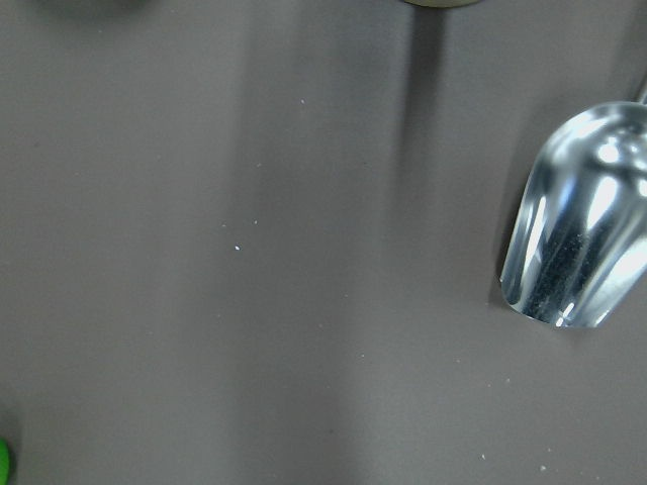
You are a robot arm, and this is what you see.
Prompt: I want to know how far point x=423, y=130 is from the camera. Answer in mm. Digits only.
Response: 339

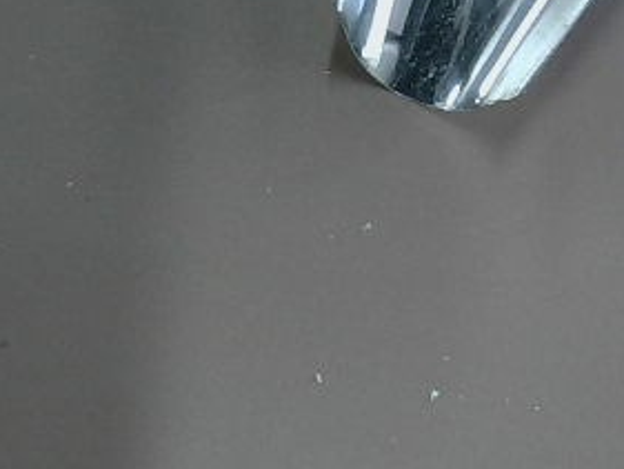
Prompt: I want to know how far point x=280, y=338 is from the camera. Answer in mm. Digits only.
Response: 355

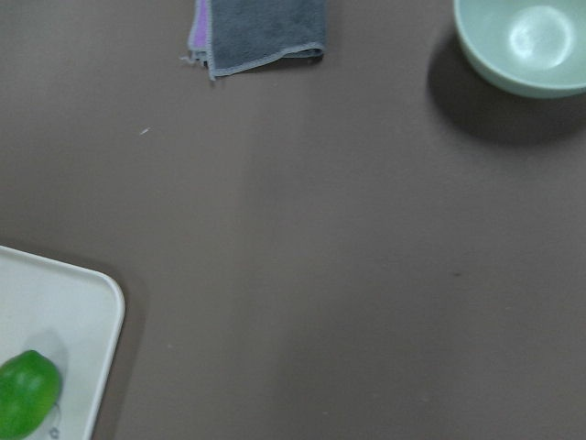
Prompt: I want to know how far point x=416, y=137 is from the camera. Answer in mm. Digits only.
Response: 343

